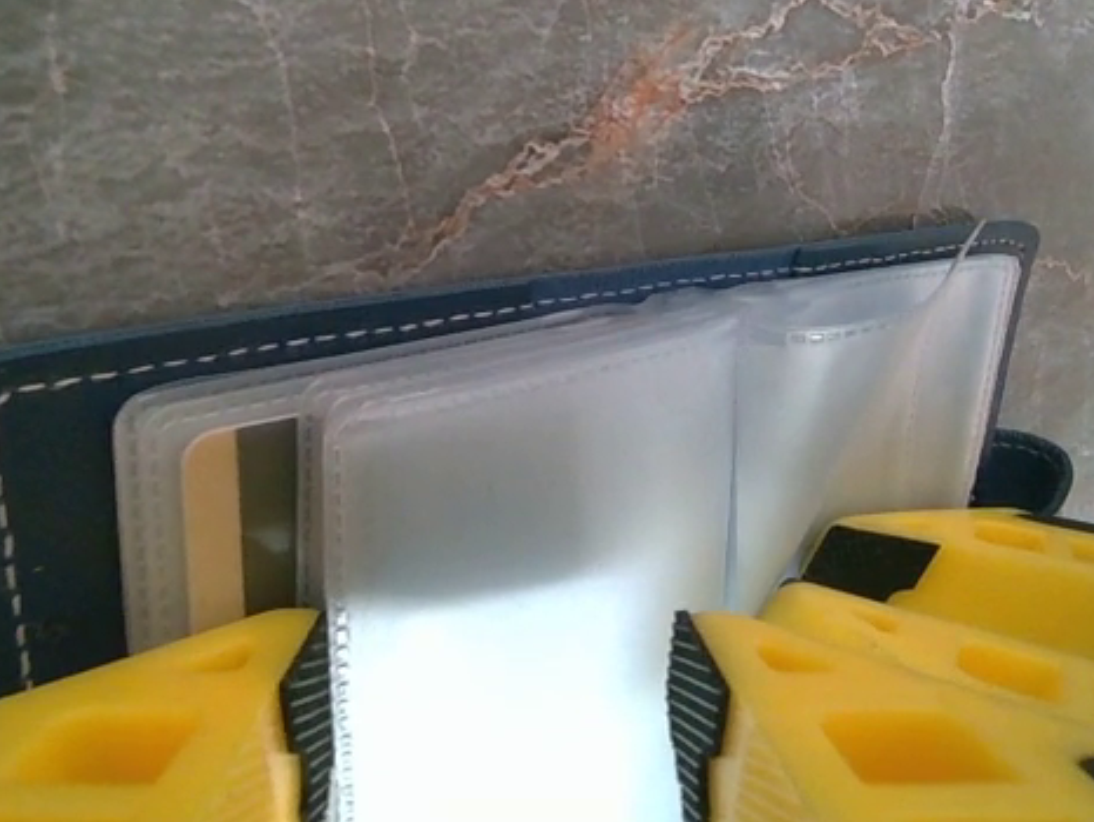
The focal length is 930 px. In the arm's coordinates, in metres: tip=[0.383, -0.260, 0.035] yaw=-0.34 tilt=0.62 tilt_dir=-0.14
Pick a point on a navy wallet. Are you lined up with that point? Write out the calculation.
Navy wallet: at (31, 409)
Spot straight below the gripper: (450, 601)
Error right in the picture ≈ -0.036 m
Error up in the picture ≈ 0.030 m
Picture right, in the arm's axes = (cos(yaw), sin(yaw)) = (cos(-0.34), sin(-0.34)) = (0.943, -0.333)
Picture up, in the arm's axes = (-sin(yaw), cos(yaw)) = (0.333, 0.943)
Move = error right * picture right + error up * picture up = -0.036 * (0.943, -0.333) + 0.030 * (0.333, 0.943) = (-0.024, 0.040) m
New position = tip + move = (0.383, -0.260) + (-0.024, 0.040) = (0.359, -0.220) m
Distance to move = sqrt((-0.024)^2 + 0.040^2) = 0.047 m
Lined up (within 0.02 m)? 0.047 >= 0.02, so no
